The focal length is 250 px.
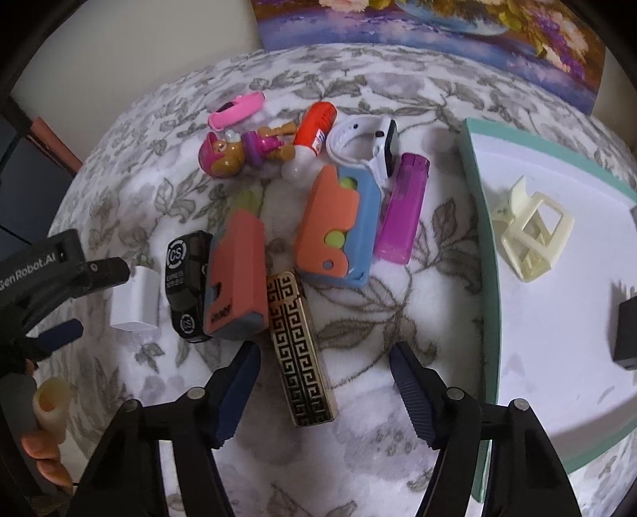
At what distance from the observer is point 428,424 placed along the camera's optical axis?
0.06m

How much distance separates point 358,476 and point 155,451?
102 millimetres

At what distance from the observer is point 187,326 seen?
0.13 metres

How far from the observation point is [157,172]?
0.20 metres

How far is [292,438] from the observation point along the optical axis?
11.3cm

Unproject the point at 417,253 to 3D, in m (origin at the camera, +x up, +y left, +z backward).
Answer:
(0.015, -0.054, -0.132)

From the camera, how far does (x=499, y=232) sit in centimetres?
12.3

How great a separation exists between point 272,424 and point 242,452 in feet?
0.10

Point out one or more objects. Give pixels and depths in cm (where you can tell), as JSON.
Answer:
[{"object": "pink clip", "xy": [237, 109], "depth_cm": 17.5}, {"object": "red-capped tube", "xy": [315, 127], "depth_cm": 14.9}, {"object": "purple lighter", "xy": [402, 211], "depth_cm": 13.1}, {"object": "white watch", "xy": [366, 143]}, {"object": "floral blanket", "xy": [398, 318], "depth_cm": 12.3}, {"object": "gold-patterned lighter", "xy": [301, 352], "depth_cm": 11.3}]

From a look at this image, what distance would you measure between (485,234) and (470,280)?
2.9cm

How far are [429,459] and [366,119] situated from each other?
22.5 centimetres

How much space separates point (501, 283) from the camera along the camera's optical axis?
0.12 m

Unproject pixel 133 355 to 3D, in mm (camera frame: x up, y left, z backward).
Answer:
(-60, 151, -146)

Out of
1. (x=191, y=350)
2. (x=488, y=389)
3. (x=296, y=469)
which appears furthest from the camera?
(x=191, y=350)

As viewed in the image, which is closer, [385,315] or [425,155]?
[385,315]

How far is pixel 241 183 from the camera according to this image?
17.1cm

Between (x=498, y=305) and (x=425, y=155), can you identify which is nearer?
(x=498, y=305)

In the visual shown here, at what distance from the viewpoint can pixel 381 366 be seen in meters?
0.12
